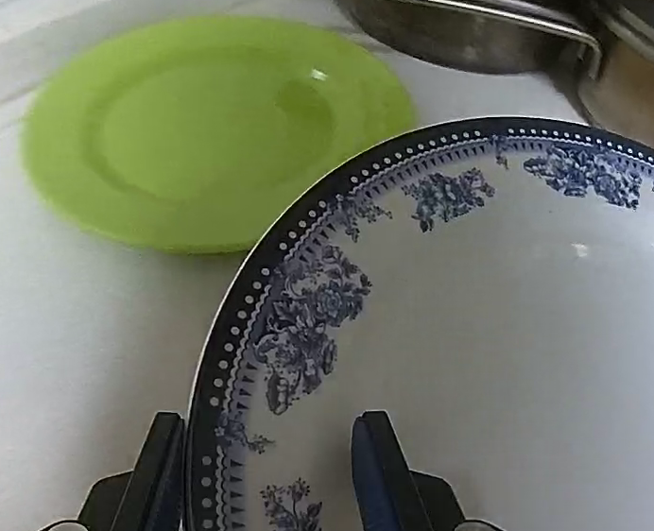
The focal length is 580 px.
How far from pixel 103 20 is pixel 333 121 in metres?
0.181

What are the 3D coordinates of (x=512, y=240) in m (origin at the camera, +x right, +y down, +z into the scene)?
(0.055, -0.007, 0.164)

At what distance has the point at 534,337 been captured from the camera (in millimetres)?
148

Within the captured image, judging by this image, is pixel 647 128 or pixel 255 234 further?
pixel 647 128

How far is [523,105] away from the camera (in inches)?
14.86

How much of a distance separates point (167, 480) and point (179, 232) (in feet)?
0.577

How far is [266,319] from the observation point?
0.131m

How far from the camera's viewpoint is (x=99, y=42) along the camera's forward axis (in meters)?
0.365

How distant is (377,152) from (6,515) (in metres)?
0.183

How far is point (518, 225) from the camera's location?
0.547 feet

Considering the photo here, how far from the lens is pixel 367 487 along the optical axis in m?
0.100

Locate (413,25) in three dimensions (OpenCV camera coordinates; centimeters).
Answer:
(6.3, -16.8, 38.2)

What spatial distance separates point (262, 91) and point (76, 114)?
11.5 centimetres

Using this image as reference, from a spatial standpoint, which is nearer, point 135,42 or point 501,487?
point 501,487

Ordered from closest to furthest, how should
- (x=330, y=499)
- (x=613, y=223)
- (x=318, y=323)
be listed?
(x=330, y=499) < (x=318, y=323) < (x=613, y=223)

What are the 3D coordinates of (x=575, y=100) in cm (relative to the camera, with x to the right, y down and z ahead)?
(18.5, -12.1, 39.0)

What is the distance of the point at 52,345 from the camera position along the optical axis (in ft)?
0.746

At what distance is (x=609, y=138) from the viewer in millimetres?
181

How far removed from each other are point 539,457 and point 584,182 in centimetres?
9.2

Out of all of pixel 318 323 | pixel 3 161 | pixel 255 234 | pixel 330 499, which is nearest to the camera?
pixel 330 499

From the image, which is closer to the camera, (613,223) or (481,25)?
(613,223)

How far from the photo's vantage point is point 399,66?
393 mm
